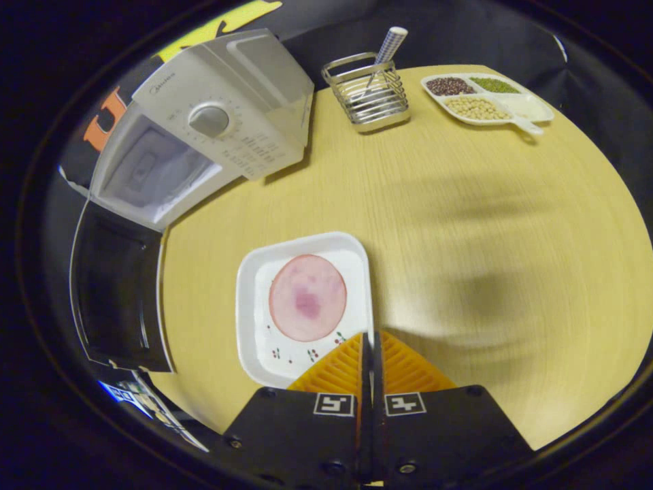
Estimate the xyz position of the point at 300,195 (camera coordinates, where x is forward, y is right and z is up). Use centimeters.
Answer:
(24.9, -3.2, 6.5)

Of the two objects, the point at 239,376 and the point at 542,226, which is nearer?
the point at 542,226

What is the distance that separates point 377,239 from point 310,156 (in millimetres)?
165

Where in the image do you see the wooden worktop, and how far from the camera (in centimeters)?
(471, 224), 14.9 centimeters

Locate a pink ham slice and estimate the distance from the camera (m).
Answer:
(307, 297), 0.180 m

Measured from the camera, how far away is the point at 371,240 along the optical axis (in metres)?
0.188

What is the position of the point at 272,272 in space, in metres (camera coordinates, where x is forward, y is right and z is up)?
(0.210, -0.054, -0.030)

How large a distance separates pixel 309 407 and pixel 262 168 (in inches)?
10.55

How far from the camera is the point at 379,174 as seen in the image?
207mm

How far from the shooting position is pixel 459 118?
0.556ft

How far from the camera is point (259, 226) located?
26.6cm

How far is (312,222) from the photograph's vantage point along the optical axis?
0.743ft

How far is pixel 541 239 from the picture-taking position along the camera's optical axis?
4.42 inches

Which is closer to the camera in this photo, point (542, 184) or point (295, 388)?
point (295, 388)

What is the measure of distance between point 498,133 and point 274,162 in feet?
0.867

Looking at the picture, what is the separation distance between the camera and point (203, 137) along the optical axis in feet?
0.584

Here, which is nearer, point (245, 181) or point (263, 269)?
point (263, 269)

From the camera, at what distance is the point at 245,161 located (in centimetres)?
23.1

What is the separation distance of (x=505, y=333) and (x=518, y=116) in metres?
0.265
